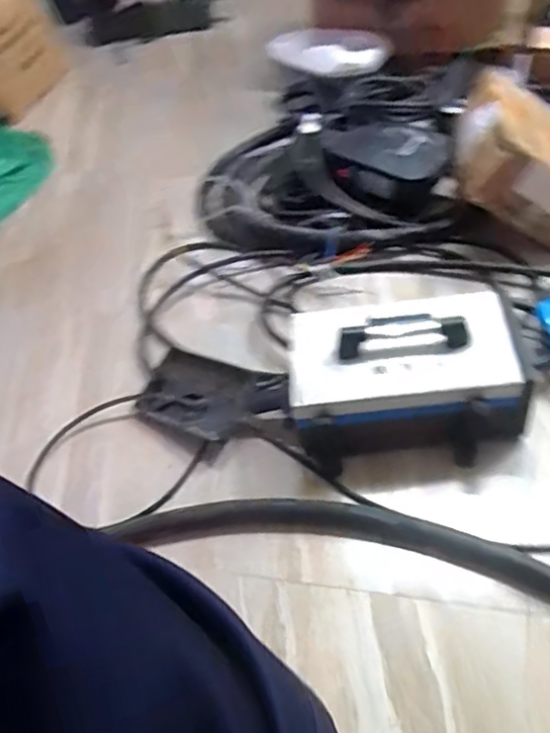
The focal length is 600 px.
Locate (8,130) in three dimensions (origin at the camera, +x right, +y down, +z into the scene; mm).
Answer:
(-934, -822, 2580)

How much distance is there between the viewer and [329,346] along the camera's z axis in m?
1.128

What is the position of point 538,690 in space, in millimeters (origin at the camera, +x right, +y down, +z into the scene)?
(379, 469, 761)

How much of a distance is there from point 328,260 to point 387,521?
2.474ft

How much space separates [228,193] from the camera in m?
1.988

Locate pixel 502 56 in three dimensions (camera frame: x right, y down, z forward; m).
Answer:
(0.777, -1.021, 2.122)

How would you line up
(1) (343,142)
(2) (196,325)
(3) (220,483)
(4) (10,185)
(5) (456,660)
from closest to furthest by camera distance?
(5) (456,660) < (3) (220,483) < (2) (196,325) < (1) (343,142) < (4) (10,185)

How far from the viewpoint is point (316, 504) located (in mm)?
1030

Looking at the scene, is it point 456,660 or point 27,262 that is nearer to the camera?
point 456,660

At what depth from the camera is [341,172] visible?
1.691 meters

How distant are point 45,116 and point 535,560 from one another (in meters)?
2.525

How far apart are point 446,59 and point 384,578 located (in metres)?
1.868

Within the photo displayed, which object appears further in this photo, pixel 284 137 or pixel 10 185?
pixel 10 185

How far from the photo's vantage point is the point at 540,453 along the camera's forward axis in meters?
1.048

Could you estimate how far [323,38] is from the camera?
7.168 ft

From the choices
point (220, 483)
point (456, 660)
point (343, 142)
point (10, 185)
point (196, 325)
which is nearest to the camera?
point (456, 660)

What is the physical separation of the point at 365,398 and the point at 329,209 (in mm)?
786

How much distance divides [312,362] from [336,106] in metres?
1.168

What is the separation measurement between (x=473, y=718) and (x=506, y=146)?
1135mm

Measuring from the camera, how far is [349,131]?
1.734 meters

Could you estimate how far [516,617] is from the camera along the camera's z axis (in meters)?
0.836

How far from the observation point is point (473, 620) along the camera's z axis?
0.852m

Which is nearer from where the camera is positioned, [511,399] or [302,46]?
[511,399]
